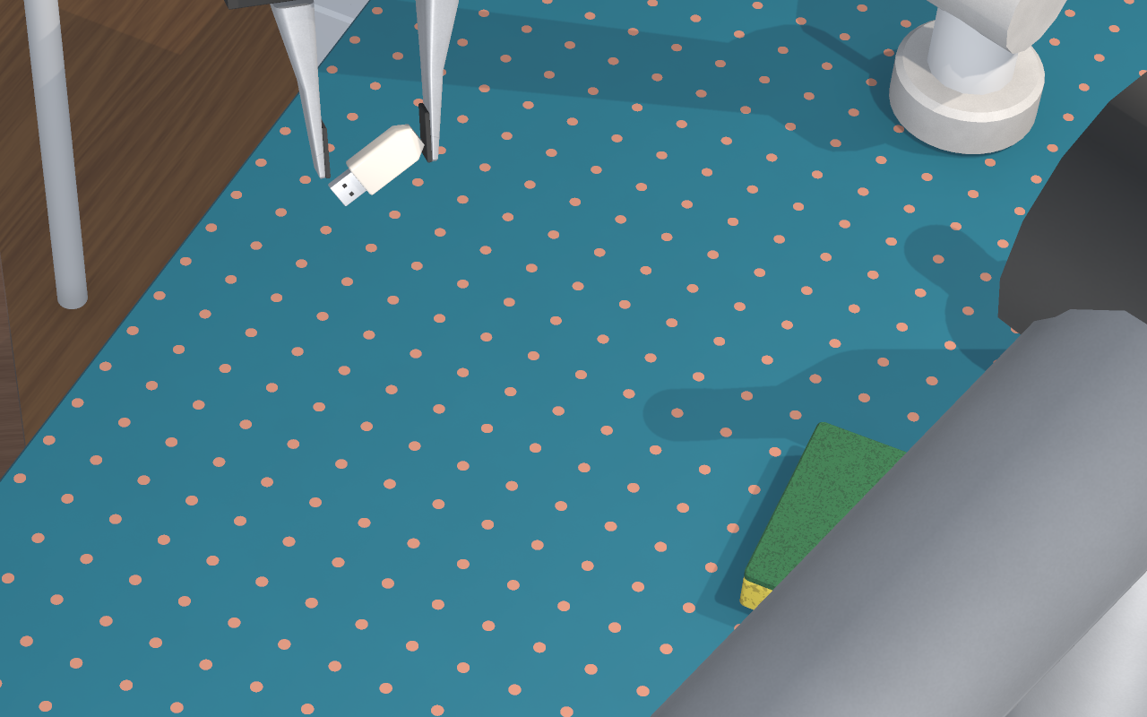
How far is the plug at (x=378, y=163) from where the picture was taken?
A: 1.311m B: 0.619m C: 2.776m
A
Which is more close to camera, pixel (x=992, y=323) or pixel (x=1011, y=593)?
A: pixel (x=992, y=323) B: pixel (x=1011, y=593)
B
Which one is deeper in the image, pixel (x=1030, y=94) or pixel (x=1043, y=524)?
A: pixel (x=1043, y=524) B: pixel (x=1030, y=94)
B
Tell me if pixel (x=1008, y=553) is nearer to the camera than 0.4m.
A: No B: Yes
A
What depth would a depth sensor at the camera report for pixel (x=440, y=184)?
A: 1.753m B: 0.389m C: 0.826m
A
How far apart are pixel (x=1011, y=593) and the plug at (x=378, y=163) in real space, point to point?
A: 0.318m B: 1.377m C: 0.662m
C
